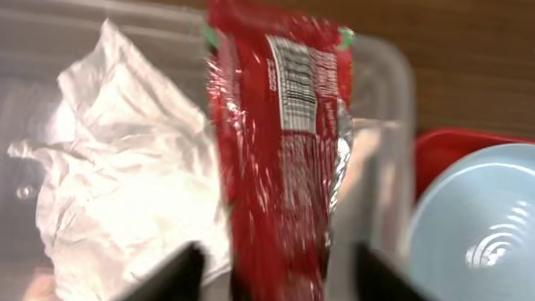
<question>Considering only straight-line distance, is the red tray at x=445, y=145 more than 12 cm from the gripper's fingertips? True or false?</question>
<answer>true</answer>
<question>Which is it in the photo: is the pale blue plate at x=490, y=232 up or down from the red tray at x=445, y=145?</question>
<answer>down</answer>
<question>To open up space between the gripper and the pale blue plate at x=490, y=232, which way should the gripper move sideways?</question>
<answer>left</answer>
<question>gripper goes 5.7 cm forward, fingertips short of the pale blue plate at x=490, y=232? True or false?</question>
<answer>true</answer>
